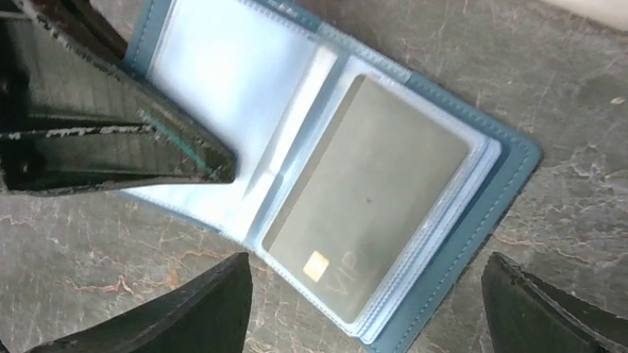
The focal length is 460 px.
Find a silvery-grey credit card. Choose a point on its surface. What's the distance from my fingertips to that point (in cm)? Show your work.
Where the fingertips would meet: at (366, 261), depth ≈ 15.0 cm
Silvery-grey credit card: at (388, 155), depth ≈ 17.8 cm
Forward = object depth − fingertip depth = 17.8 − 15.0 = 2.8 cm
Right of the fingertips ≈ 0.8 cm
Down from the fingertips ≈ -3.8 cm
Distance = √(forward² + right² + down²) = √(2.8² + 0.8² + (-3.8)²) = 4.8 cm
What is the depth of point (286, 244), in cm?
19.9
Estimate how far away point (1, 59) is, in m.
0.145
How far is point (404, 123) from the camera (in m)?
0.176
